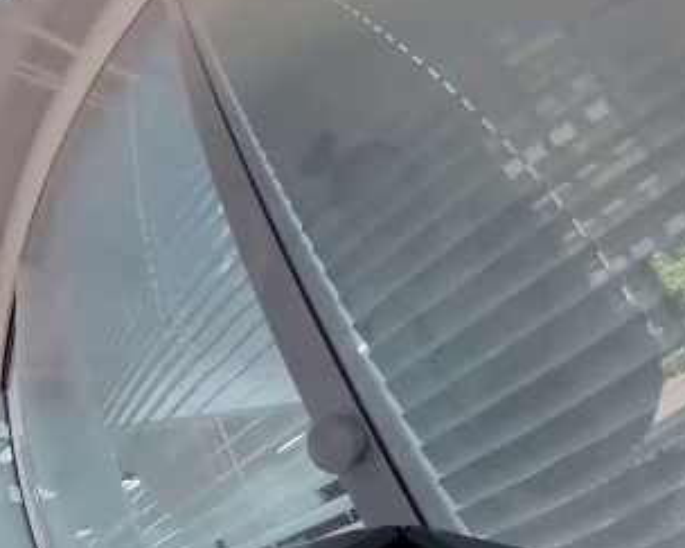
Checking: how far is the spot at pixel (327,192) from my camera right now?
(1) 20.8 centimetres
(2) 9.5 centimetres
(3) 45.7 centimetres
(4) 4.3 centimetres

(1) 20.8 centimetres

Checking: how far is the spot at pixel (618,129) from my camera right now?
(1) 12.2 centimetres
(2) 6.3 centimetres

(1) 12.2 centimetres

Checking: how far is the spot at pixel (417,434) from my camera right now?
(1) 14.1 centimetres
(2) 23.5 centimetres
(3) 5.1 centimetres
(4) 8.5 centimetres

(1) 14.1 centimetres

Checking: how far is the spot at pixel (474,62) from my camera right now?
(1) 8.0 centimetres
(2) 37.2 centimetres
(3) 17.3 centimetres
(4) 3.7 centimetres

(3) 17.3 centimetres

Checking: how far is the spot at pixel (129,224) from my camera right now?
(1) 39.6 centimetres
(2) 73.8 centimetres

(1) 39.6 centimetres

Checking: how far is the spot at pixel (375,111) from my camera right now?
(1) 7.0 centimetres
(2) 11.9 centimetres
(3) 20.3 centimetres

(3) 20.3 centimetres

